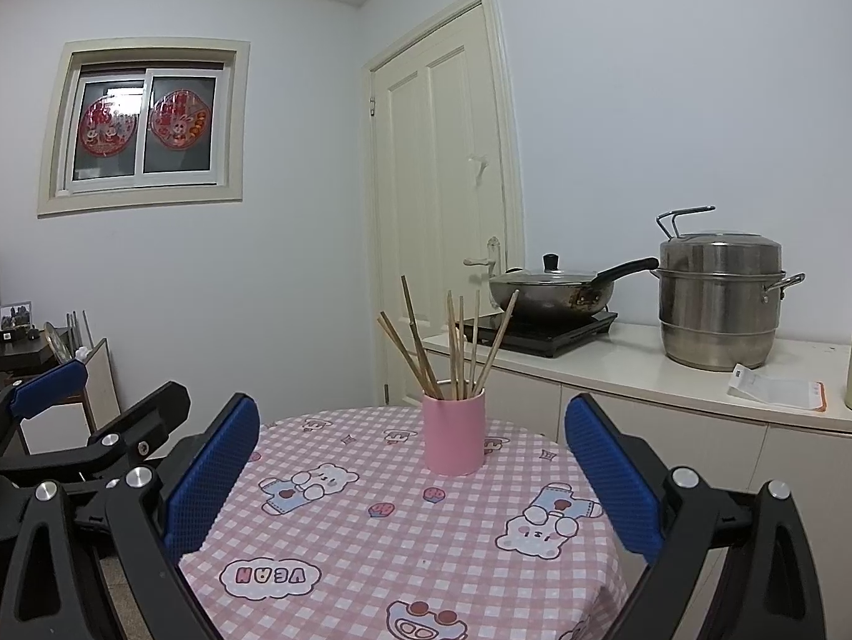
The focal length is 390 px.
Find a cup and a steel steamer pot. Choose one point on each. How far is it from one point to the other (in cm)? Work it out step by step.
Cup: pixel (452, 424), depth ≈ 44.2 cm
Steel steamer pot: pixel (723, 282), depth ≈ 49.0 cm
Gap in the image plane ≈ 50.0 cm
Depth gap = 49.0 - 44.2 = 4.8 cm
Straight-line distance = √(gap in the image plane² + depth gap²) = √(50.0² + 4.8²) = 50.2 cm
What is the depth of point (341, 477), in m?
0.45
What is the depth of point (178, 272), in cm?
148.8
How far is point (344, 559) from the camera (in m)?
0.30
